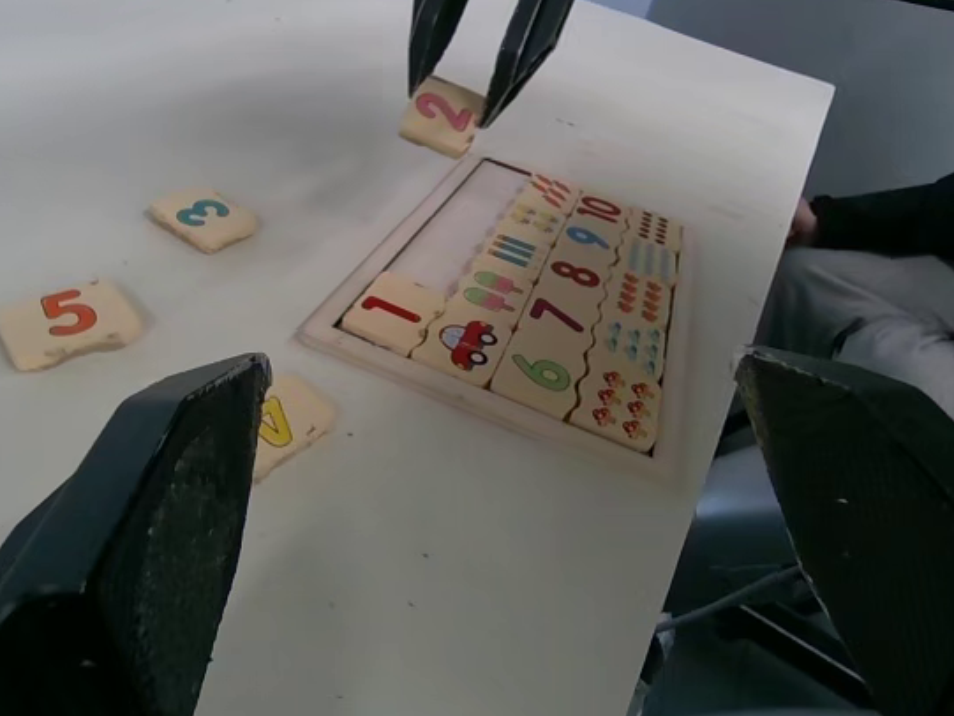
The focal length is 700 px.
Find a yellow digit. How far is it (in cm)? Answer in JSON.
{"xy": [275, 425], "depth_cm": 19.6}
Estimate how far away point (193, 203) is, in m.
0.28
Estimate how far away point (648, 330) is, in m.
0.28
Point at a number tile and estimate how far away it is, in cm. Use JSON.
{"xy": [201, 217], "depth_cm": 27.6}
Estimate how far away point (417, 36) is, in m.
0.26
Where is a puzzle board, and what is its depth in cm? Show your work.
Location: (528, 300)
Edges: (383, 242), (682, 358)
Size in the image = sqrt((682 - 383)**2 + (358 - 242)**2) = 321 px
Real size ~ 12.9 cm
Distance from the camera = focal length * real size / size in the image = 700 * 12.9 / 321 = 28.1 cm
